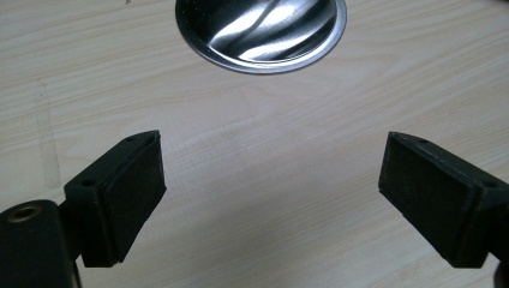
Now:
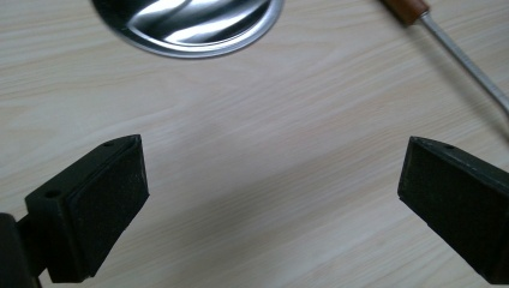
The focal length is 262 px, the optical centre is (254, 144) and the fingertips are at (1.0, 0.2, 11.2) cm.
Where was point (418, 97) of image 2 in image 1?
[491, 102]
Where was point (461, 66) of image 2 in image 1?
out of view
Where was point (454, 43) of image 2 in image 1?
out of view
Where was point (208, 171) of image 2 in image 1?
[290, 173]
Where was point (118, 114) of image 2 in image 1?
[207, 123]
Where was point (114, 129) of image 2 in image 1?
[205, 136]
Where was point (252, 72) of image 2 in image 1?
[323, 84]
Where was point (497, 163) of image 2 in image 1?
out of view
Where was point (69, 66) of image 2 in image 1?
[164, 84]
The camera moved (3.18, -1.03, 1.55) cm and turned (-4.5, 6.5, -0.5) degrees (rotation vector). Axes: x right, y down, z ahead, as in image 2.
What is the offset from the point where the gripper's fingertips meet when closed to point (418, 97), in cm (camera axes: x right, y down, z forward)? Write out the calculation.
In image 1: (491, 102)
Lens distortion: small
Corrected for the turn = (491, 102) rotated by (4.5, -6.5, 0.5) degrees = (445, 87)
Shift in x = 445 - 418 = 27 px
Pixels from centre = 445 - 254 = 191 px
Depth = (focal length × move right - pixels from centre × move ahead) / shift = (262 × 3.18 - 191 × 1.55) / 27 = (833.16 - 296.05) / 27 = 537.11 / 27 = 19.9 cm
Right of the camera = (x - centre x) × depth / focal length = (418 - 254) × 19.9 / 262 = 12.5 cm
Down from the camera = (y - centre y) × depth / focal length = (97 - 144) × 19.9 / 262 = -3.6 cm
Offset = (right, down, depth) - fingertips = (12.5, -3.6, 19.9) - (1.0, 0.2, 11.2) = (11.5, -3.8, 8.7) cm
Would the fingertips close on that exact spot? no
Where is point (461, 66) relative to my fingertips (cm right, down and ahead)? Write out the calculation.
In image 1: out of view, so can't triangulate
Depth by eye ≈ 20.3 cm
Right of the camera ≈ 16.3 cm
Down from the camera ≈ -6.1 cm
Offset = (right, down, depth) - fingertips = (16.3, -6.1, 20.3) - (1.0, 0.2, 11.2) = (15.3, -6.3, 9.1) cm
Would the fingertips close on that exact spot? no
